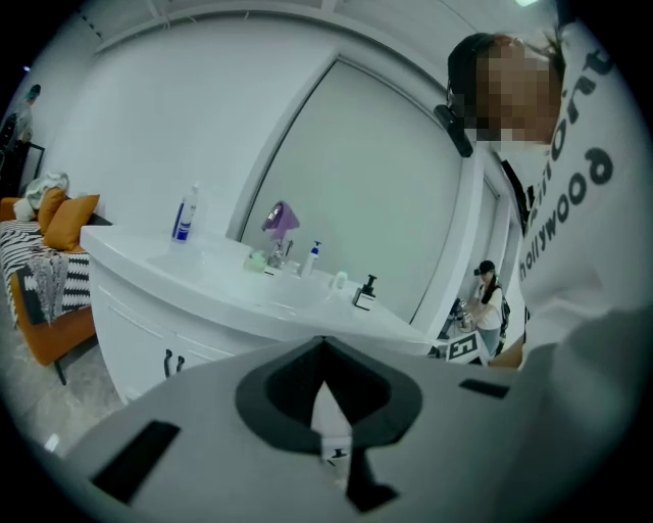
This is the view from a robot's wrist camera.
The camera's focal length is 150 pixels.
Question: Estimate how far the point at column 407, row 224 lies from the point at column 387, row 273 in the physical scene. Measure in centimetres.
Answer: Around 41.4 cm.

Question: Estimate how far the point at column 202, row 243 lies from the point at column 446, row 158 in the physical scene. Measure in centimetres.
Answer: Around 202.2 cm.

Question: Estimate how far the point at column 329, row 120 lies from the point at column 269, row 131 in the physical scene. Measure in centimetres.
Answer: Around 48.3 cm.

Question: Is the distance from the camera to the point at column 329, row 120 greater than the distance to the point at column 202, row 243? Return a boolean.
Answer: true

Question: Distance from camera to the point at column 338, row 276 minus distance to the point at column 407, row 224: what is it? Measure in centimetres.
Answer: Something like -36.5 cm.

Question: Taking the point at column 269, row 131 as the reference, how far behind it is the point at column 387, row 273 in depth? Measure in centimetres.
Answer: by 49.6 cm

